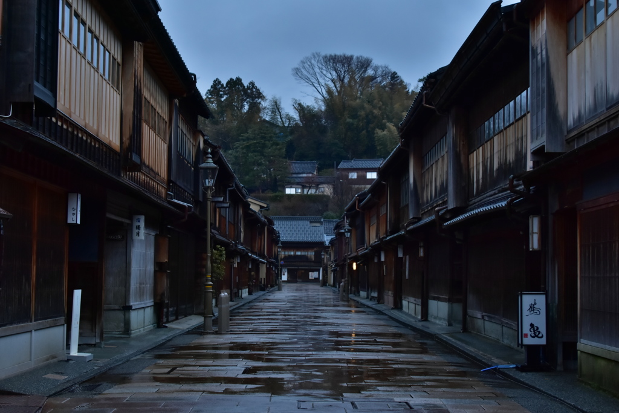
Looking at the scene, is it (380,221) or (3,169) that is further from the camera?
(380,221)

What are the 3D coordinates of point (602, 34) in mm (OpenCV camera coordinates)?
(4867, -2847, 10992)

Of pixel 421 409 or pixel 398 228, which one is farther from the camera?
pixel 398 228

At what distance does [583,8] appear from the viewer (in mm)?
12039

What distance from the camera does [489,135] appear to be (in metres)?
18.7

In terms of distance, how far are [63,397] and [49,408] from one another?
89 cm

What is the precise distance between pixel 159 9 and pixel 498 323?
12.4 meters

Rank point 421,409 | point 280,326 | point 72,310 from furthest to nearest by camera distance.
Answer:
point 280,326, point 72,310, point 421,409

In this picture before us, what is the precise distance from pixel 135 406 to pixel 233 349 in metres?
7.60

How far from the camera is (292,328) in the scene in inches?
920

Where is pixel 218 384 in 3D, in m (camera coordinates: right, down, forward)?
(-1.55, 3.02, 11.28)

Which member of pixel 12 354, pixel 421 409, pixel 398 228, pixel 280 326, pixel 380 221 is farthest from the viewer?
pixel 380 221

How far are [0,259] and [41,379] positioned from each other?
3.13 meters

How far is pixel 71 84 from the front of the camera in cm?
1382

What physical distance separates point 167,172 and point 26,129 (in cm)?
1373

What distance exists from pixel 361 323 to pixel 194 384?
16.1m

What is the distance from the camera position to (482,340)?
18.8m

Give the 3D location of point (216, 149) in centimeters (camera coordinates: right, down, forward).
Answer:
(-432, -267, 3088)

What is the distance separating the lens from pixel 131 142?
17547mm

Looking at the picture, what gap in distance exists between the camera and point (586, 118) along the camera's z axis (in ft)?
38.2

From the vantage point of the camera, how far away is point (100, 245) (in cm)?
1609

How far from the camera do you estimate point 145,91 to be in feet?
66.2
